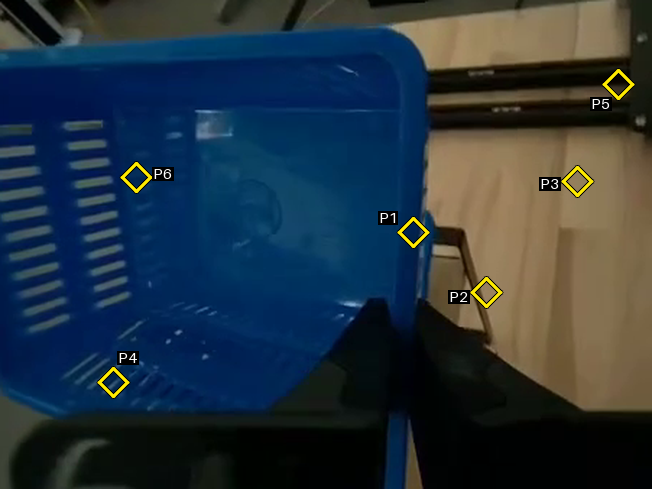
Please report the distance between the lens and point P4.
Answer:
Roughly 18.4 centimetres from the viewpoint.
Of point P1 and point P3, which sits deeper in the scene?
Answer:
Point P3 is the more distant one.
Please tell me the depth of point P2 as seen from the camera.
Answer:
Around 40.8 centimetres.
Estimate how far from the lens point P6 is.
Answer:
It's about 21.6 centimetres away.
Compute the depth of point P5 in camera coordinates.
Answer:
The camera is 44.5 centimetres from point P5.
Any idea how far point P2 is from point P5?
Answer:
Somewhere around 25.4 centimetres.
